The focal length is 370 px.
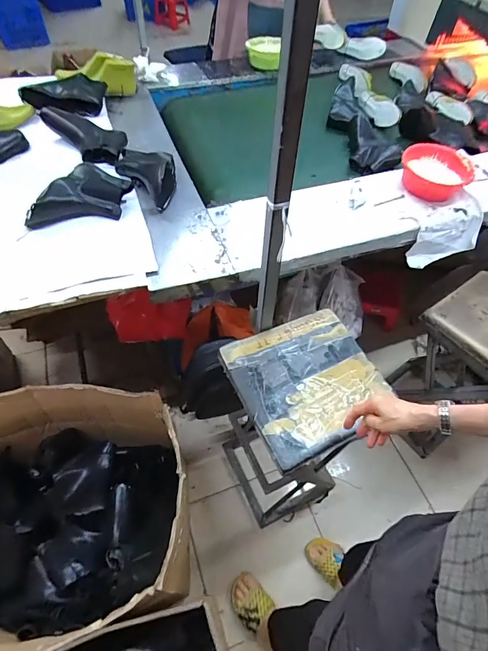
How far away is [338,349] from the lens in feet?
2.794

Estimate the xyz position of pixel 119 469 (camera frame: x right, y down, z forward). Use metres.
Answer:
(-0.367, 0.424, 1.085)

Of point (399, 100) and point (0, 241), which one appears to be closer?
point (0, 241)

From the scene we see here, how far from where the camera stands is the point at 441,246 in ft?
3.399

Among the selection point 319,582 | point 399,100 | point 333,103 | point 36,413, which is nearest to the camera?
point 36,413

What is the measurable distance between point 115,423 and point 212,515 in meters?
0.466

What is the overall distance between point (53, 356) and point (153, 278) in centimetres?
103.9

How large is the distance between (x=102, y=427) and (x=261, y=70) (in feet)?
4.960

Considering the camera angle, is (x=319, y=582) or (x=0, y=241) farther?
(x=319, y=582)

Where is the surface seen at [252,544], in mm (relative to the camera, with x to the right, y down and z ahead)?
(28, 721, 1210)

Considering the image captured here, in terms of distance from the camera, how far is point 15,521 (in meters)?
1.031

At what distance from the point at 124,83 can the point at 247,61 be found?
58.9 cm

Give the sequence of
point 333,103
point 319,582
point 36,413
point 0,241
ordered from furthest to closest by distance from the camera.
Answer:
point 333,103, point 319,582, point 36,413, point 0,241

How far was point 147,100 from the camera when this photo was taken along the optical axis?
4.347 ft

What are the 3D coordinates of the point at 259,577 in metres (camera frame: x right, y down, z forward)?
(0.050, 0.793, 1.159)

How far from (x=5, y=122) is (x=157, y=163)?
21.63 inches

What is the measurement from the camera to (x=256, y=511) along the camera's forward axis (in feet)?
4.056

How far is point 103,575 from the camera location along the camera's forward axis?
35.15 inches

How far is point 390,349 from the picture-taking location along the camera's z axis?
65.59 inches

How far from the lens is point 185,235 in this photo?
3.015 feet

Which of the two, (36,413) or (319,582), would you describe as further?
(319,582)

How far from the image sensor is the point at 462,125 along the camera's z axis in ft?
4.244

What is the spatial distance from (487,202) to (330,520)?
3.736 ft
